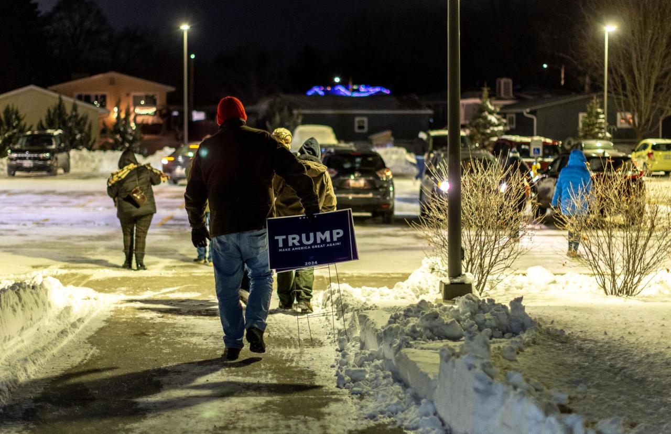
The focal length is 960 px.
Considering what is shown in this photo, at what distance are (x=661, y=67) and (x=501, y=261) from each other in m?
37.0

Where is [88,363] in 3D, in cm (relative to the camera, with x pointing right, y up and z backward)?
(-189, -112, -735)

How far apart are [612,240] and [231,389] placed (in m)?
5.52

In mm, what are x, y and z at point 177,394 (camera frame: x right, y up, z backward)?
(-1063, -1195, -6453)

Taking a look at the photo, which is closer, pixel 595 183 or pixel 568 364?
pixel 568 364

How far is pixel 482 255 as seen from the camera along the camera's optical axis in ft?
35.0

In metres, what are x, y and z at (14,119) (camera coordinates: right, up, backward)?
(-15.41, 4.68, -46.06)

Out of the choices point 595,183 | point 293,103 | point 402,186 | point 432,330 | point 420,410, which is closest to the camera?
point 420,410

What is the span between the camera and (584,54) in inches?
1922

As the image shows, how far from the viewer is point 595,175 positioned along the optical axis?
1224 centimetres

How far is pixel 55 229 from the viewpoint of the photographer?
1834 centimetres

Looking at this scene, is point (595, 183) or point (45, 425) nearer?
point (45, 425)

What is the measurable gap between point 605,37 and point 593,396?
34.9 metres

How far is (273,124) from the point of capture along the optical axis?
211ft

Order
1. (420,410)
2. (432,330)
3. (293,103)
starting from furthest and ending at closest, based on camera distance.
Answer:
(293,103), (432,330), (420,410)

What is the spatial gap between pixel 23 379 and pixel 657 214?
676 cm

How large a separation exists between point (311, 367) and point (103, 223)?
13121 mm

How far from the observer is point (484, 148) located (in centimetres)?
4972

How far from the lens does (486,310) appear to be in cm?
765

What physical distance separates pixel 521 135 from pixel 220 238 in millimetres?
65127

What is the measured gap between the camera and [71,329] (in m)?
8.48

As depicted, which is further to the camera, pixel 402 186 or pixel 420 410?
pixel 402 186

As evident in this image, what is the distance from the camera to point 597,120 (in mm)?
54406
